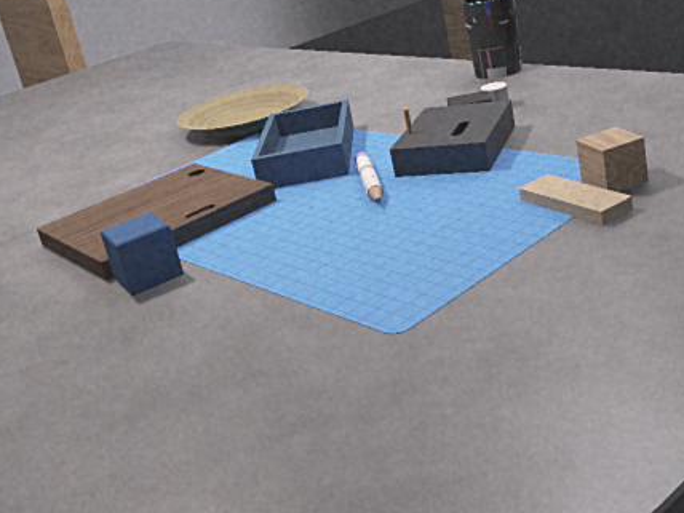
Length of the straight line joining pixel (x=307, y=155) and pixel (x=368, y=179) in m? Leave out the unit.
0.08
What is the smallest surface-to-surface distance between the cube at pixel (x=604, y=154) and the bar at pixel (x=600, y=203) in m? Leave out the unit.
0.01
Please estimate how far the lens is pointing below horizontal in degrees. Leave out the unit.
24
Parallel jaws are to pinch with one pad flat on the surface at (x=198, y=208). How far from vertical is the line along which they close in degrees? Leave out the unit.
2
